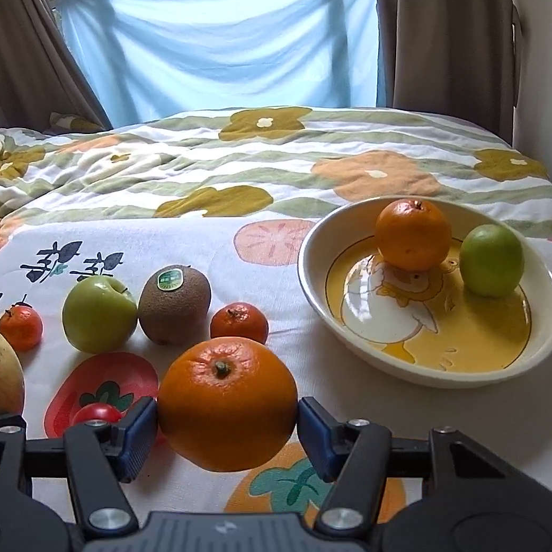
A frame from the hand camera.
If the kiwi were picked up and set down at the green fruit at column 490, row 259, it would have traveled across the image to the right.
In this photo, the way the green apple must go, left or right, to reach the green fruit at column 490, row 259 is right.
